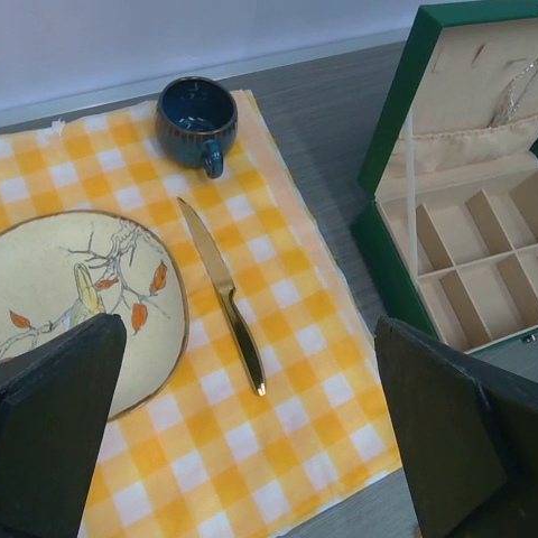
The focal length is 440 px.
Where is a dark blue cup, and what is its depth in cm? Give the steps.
Position in the image: (195, 109)
Edge pixels: (179, 163), (211, 80)
Apparent size = √((211 − 179)² + (163 − 80)²) = 89 px
Real size ≈ 9.1 cm
Distance = focal length × real size / apparent size = 440 × 9.1 / 89 = 45.0 cm
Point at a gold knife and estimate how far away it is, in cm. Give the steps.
Position in the image: (218, 271)
Edge pixels: (192, 208), (265, 390)
Apparent size = √((265 − 192)² + (390 − 208)²) = 196 px
Real size ≈ 19.6 cm
Distance = focal length × real size / apparent size = 440 × 19.6 / 196 = 44.0 cm
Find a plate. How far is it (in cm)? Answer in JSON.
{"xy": [63, 268], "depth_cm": 40.1}
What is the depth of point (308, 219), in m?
0.478
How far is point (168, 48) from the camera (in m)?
0.512
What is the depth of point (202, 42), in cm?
52.5
